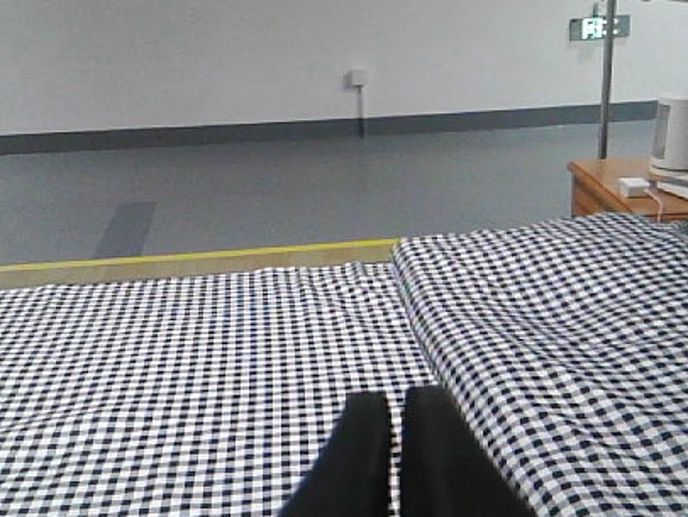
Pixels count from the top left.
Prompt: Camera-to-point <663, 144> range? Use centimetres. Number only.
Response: 194

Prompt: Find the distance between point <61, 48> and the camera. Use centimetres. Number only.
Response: 423

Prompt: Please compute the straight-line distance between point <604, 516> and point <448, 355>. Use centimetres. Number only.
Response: 39

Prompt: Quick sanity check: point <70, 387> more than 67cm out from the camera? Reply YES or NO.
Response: YES

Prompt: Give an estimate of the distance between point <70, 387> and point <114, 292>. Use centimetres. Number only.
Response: 33

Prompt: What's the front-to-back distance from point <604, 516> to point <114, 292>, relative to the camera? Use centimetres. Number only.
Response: 74

